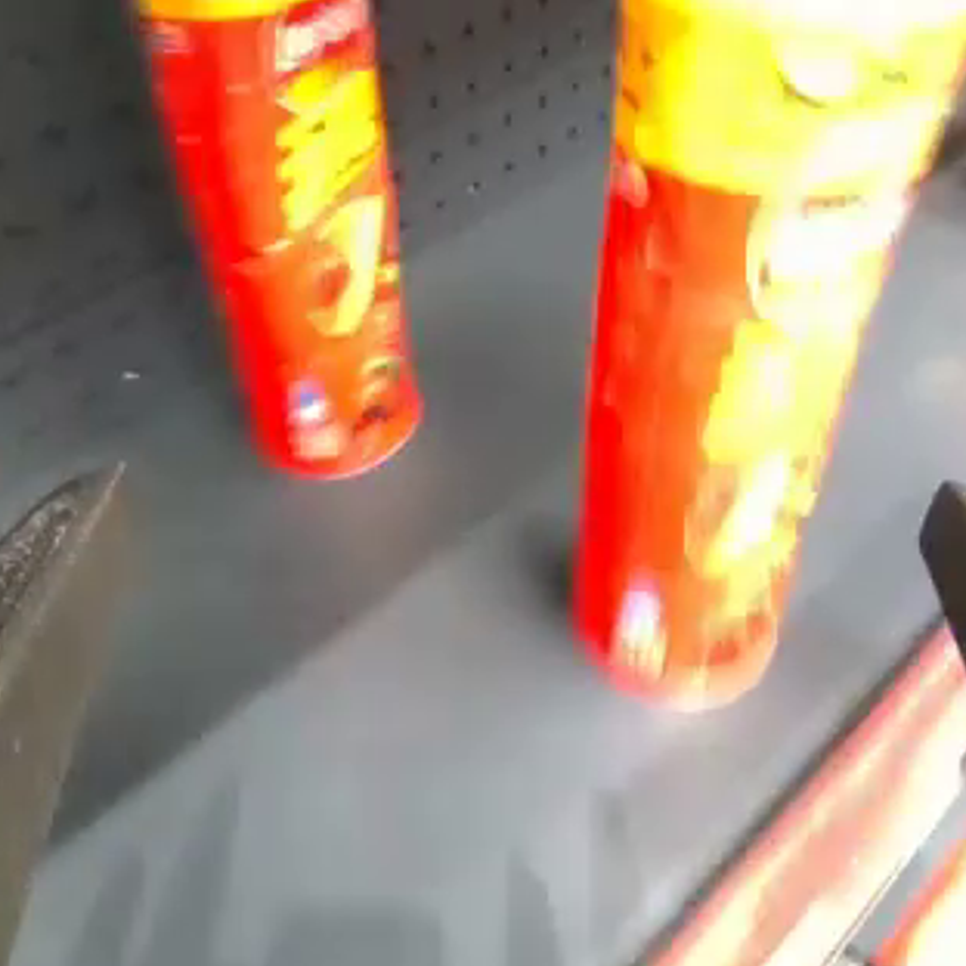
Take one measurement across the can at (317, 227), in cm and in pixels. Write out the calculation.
Real span ~ 6.4 cm
Endpoints: (201, 242), (394, 218)
Apparent span = sqrt((394 - 201)**2 + (242 - 218)**2) = 194 px
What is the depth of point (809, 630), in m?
0.34
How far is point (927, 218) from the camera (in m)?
0.53
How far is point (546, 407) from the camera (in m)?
0.43
